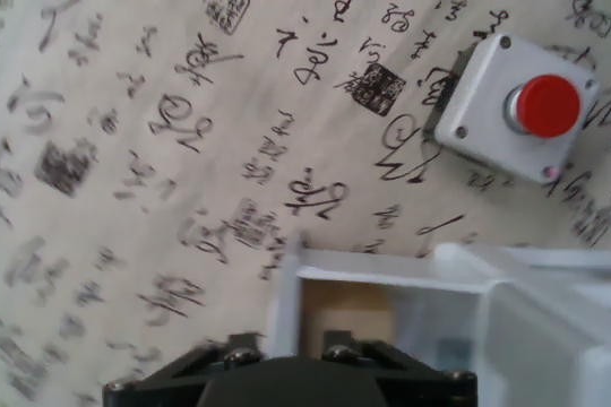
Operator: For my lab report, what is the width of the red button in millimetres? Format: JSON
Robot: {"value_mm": 32}
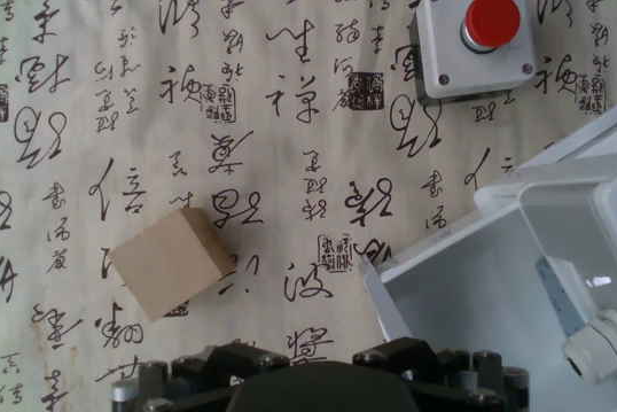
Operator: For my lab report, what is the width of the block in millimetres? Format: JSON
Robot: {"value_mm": 70}
